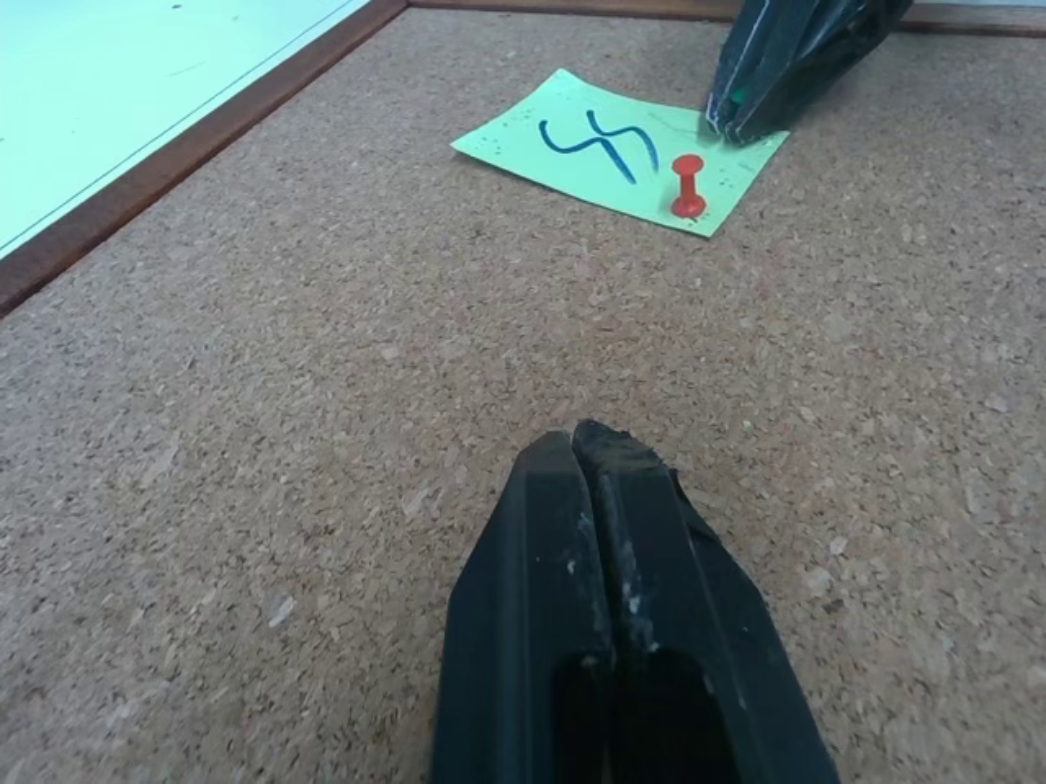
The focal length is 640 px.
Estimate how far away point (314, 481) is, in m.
0.109
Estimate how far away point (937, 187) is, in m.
0.145
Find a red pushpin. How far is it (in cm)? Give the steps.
Position in the image: (688, 204)
Opposite edges: (688, 155), (688, 218)
Size in the image = 218 - 155 = 63 px
Physical size ≈ 1.4 cm
Depth = focal length · physical size / size in the image = 640 · 1.4 / 63 = 14.2 cm
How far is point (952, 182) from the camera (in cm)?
14.6
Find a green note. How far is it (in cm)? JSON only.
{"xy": [623, 139], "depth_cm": 17.1}
